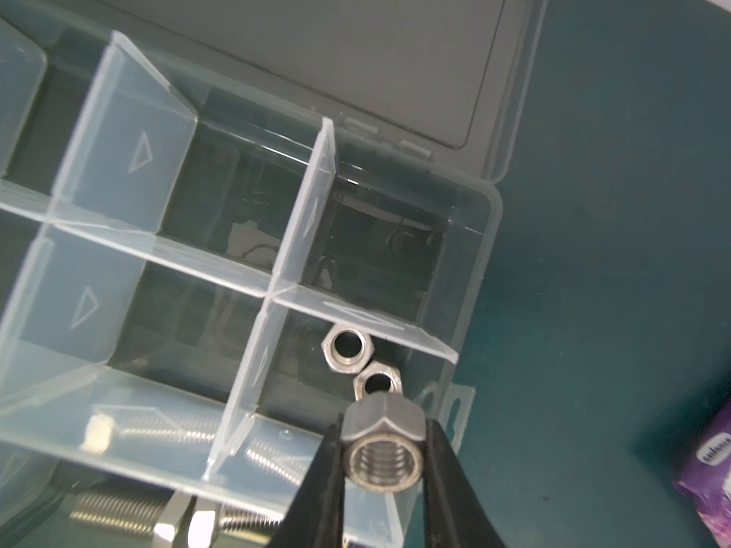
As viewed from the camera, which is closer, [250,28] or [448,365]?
[448,365]

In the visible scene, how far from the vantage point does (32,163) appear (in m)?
0.155

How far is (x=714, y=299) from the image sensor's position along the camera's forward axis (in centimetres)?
18.4

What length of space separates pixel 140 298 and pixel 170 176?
0.057m

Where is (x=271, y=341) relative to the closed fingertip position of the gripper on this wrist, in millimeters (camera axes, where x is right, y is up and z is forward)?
(-45, 20, 44)

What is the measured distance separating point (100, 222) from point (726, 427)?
0.329 m

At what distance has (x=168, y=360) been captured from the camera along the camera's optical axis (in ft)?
0.522

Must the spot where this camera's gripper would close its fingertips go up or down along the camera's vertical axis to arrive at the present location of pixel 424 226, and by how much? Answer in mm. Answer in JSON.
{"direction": "up", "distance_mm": 72}

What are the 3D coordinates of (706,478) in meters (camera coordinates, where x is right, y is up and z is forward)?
(0.186, -0.105, 0.161)

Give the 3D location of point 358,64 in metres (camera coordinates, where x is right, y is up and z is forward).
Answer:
(-0.003, 0.106, 0.163)

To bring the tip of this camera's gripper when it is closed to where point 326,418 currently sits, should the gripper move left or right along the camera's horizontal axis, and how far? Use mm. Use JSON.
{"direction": "left", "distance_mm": 24}

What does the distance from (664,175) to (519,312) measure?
0.126 m

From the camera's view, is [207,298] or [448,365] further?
[207,298]

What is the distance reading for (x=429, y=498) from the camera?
0.065 m

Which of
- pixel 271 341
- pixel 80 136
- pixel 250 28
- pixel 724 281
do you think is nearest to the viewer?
pixel 80 136

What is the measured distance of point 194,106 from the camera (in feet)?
0.486

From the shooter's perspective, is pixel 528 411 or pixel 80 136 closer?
pixel 80 136

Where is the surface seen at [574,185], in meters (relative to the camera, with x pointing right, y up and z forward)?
(0.126, 0.050, 0.178)

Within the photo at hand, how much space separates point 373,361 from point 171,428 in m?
0.089

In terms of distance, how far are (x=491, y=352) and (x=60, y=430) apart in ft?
0.610

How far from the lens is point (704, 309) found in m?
0.183

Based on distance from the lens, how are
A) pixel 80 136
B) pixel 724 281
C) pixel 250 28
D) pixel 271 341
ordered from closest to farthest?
pixel 80 136, pixel 271 341, pixel 250 28, pixel 724 281

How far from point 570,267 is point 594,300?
0.078ft

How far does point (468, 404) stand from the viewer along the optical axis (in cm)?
13.2

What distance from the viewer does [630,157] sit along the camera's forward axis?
0.180 meters

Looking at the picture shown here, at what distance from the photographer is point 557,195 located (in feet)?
0.581

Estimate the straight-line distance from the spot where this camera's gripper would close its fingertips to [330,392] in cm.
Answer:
7.3
